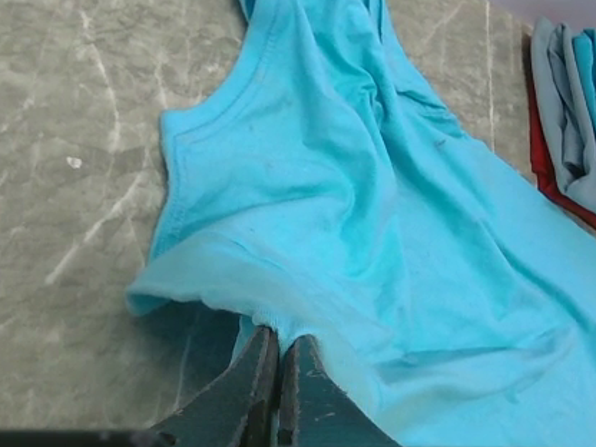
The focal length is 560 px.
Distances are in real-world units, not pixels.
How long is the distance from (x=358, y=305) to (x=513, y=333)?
195 mm

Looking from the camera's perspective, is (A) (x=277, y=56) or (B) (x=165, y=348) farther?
(A) (x=277, y=56)

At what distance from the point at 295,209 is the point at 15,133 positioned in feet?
0.527

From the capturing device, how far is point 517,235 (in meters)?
0.538

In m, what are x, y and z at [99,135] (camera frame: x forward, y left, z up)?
(0.311, 0.107, 0.047)

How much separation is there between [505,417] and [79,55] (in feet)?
1.327

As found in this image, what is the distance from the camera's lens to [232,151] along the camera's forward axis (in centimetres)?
35.1

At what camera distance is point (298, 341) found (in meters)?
0.127

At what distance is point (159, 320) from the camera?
0.298 metres

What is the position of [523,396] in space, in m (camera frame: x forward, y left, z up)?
(0.468, -0.195, -0.149)

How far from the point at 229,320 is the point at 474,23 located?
1.489 feet

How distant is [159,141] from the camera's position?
1.089ft

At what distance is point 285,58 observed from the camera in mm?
397

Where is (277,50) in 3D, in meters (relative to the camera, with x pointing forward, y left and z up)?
(0.394, 0.014, 0.117)

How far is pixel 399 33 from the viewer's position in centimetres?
51.5

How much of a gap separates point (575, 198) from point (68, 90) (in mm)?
480

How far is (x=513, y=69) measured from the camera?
634mm

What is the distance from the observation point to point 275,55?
1.294 ft

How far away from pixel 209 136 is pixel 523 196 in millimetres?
356

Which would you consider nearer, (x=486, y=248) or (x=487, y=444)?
(x=487, y=444)

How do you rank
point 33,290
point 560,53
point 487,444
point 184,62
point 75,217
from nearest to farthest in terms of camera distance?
1. point 33,290
2. point 75,217
3. point 184,62
4. point 487,444
5. point 560,53

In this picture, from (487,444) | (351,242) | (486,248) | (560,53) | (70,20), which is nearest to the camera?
(70,20)
